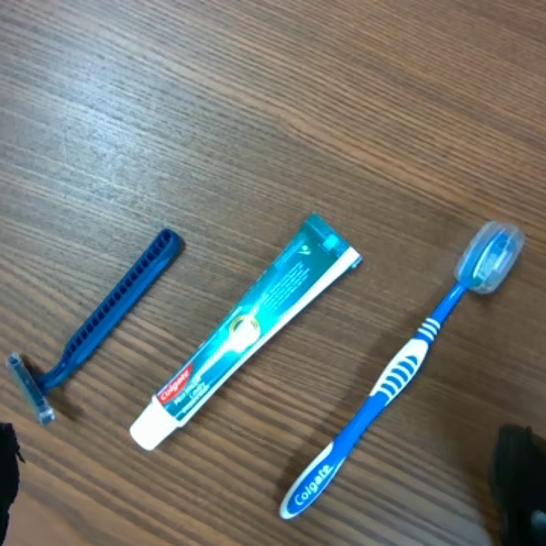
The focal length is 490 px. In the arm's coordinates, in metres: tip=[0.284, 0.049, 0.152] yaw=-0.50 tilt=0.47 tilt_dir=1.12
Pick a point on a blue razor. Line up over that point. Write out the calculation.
Blue razor: pixel (163, 249)
Spot straight below the gripper: (262, 346)
Error right in the picture ≈ -0.051 m
Error up in the picture ≈ 0.048 m
Picture right, in the arm's axes = (cos(yaw), sin(yaw)) = (cos(-0.50), sin(-0.50)) = (0.878, -0.479)
Picture up, in the arm's axes = (-sin(yaw), cos(yaw)) = (0.479, 0.878)
Move = error right × picture right + error up × picture up = -0.051 × (0.878, -0.479) + 0.048 × (0.479, 0.878) = (-0.022, 0.067) m
Target = tip + move = (0.284, 0.049) + (-0.022, 0.067) = (0.262, 0.116) m
Length of the move = √((-0.022)² + 0.067²) = 0.071 m
Lined up to begin with (within 0.02 m)? 0.071 ≥ 0.02, so no
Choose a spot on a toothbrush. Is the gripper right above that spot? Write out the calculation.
Toothbrush: pixel (493, 249)
Spot straight below the gripper: (262, 346)
Error right in the picture ≈ 0.112 m
Error up in the picture ≈ 0.049 m
Picture right, in the arm's axes = (cos(yaw), sin(yaw)) = (cos(-0.50), sin(-0.50)) = (0.878, -0.479)
Picture up, in the arm's axes = (-sin(yaw), cos(yaw)) = (0.479, 0.878)
Move = error right × picture right + error up × picture up = 0.112 × (0.878, -0.479) + 0.049 × (0.479, 0.878) = (0.122, -0.011) m
Target = tip + move = (0.284, 0.049) + (0.122, -0.011) = (0.406, 0.038) m
Length of the move = √(0.122² + (-0.011)²) = 0.122 m
Lined up (within 0.02 m)? 0.122 ≥ 0.02, so no
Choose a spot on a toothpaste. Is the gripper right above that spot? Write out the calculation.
Toothpaste: pixel (319, 255)
Spot straight below the gripper: (262, 346)
Error right in the picture ≈ 0.029 m
Error up in the picture ≈ 0.045 m
Picture right, in the arm's axes = (cos(yaw), sin(yaw)) = (cos(-0.50), sin(-0.50)) = (0.878, -0.479)
Picture up, in the arm's axes = (-sin(yaw), cos(yaw)) = (0.479, 0.878)
Move = error right × picture right + error up × picture up = 0.029 × (0.878, -0.479) + 0.045 × (0.479, 0.878) = (0.047, 0.026) m
Target = tip + move = (0.284, 0.049) + (0.047, 0.026) = (0.331, 0.075) m
Length of the move = √(0.047² + 0.026²) = 0.054 m
Lined up (within 0.02 m)? 0.054 ≥ 0.02, so no
